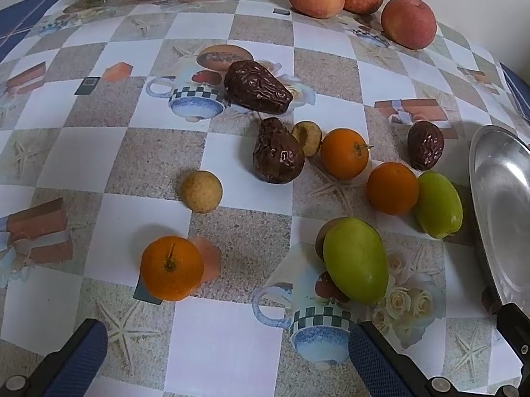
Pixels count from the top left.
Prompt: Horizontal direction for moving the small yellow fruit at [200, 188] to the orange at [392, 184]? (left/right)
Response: right

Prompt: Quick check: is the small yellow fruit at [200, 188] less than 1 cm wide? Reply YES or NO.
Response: NO

